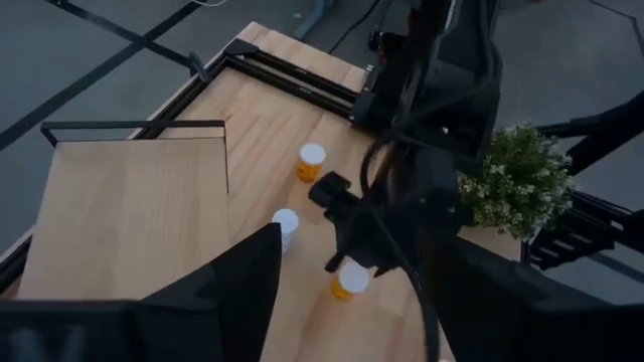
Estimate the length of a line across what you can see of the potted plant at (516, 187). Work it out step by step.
Physical size ≈ 17.2 cm
Edge pixels: (485, 225), (557, 140)
Size in the image = √((557 - 485)² + (225 - 140)²) = 111 px
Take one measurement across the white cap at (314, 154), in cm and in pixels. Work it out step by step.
Physical size ≈ 4.4 cm
Edge pixels: (300, 154), (325, 154)
Size in the image = 325 - 300 = 25 px
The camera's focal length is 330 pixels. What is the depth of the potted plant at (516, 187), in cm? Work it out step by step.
Depth = focal length × physical size / size in the image = 330 × 17.2 / 111 = 51.1 cm
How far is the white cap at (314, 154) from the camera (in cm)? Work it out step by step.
Depth = focal length × physical size / size in the image = 330 × 4.4 / 25 = 58.1 cm
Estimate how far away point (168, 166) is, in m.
0.408
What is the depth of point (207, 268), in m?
0.071
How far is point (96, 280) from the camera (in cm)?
32.3
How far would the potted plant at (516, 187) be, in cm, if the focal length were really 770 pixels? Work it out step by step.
Depth = focal length × physical size / size in the image = 770 × 17.2 / 111 = 119.3 cm
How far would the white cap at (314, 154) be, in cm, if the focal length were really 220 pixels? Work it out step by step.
Depth = focal length × physical size / size in the image = 220 × 4.4 / 25 = 38.7 cm
